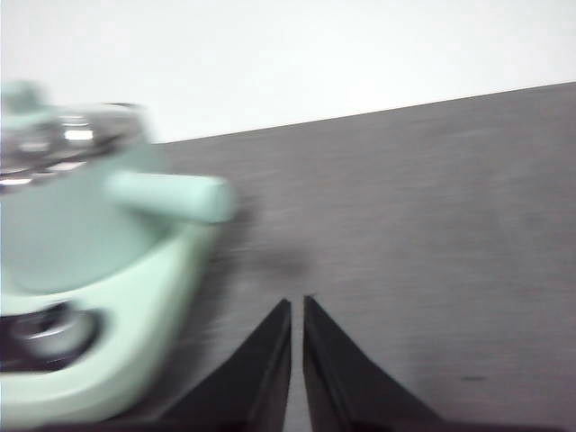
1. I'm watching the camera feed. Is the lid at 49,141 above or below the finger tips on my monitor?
above
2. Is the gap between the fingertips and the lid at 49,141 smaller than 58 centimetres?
yes
